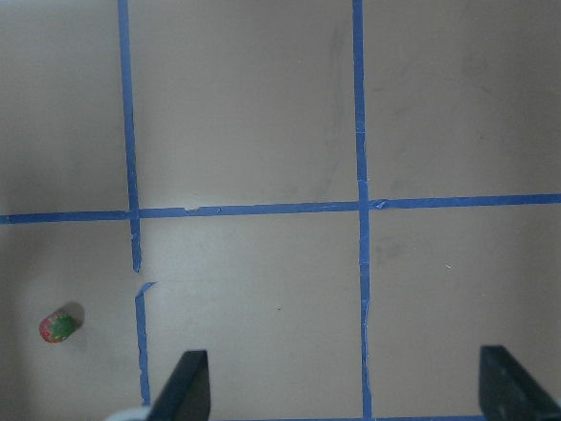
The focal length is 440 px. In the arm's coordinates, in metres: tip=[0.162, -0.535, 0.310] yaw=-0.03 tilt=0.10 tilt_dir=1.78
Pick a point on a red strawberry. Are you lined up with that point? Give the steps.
Red strawberry: pixel (58, 325)
Going straight down, the gripper lands at: (329, 249)
Gap right in the picture: about -0.288 m
Gap up in the picture: about -0.075 m
Picture right, in the arm's axes = (cos(yaw), sin(yaw)) = (cos(-0.03), sin(-0.03)) = (1.000, -0.030)
Picture up, in the arm's axes = (-sin(yaw), cos(yaw)) = (0.030, 1.000)
Move = gap right * picture right + gap up * picture up = -0.288 * (1.000, -0.030) + (-0.075) * (0.030, 1.000) = (-0.290, -0.066) m
Goal = tip + move = (0.162, -0.535) + (-0.290, -0.066) = (-0.128, -0.601) m
Length of the move = sqrt((-0.290)^2 + (-0.066)^2) = 0.297 m
Lined up (within 0.02 m)? 0.297 >= 0.02, so no
